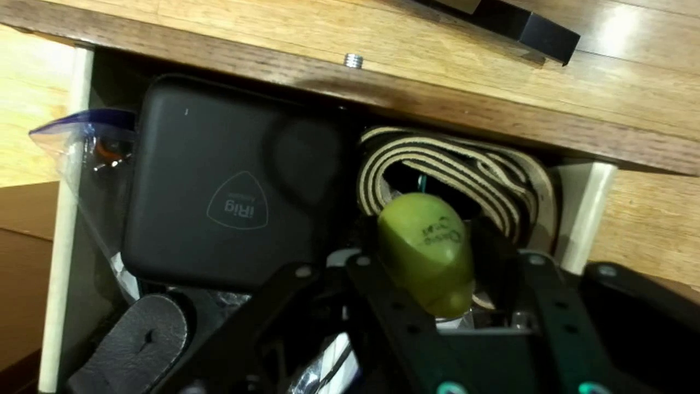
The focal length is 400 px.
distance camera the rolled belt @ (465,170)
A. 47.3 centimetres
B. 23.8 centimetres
B. 23.8 centimetres

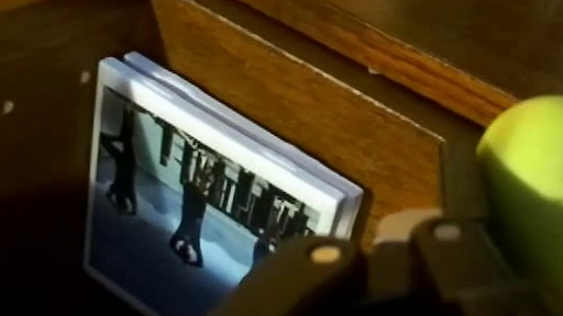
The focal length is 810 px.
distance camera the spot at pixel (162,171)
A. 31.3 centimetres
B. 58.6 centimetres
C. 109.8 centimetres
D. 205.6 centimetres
A. 31.3 centimetres

